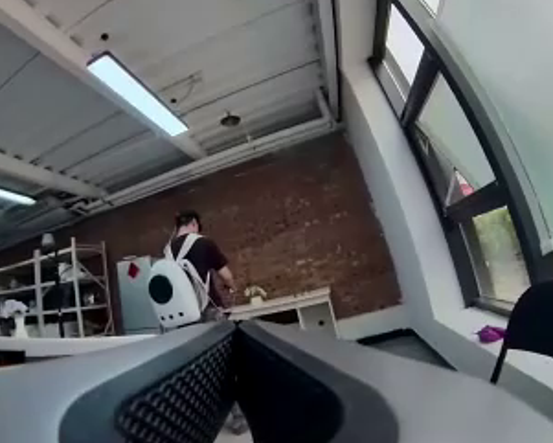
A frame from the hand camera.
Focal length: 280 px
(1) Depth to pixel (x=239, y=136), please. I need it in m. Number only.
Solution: 3.52
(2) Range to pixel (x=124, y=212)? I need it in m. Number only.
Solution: 3.75
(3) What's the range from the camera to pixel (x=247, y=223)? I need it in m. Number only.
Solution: 3.37
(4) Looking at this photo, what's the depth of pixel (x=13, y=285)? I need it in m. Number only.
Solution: 3.61
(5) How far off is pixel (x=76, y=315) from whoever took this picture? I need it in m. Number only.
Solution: 3.16
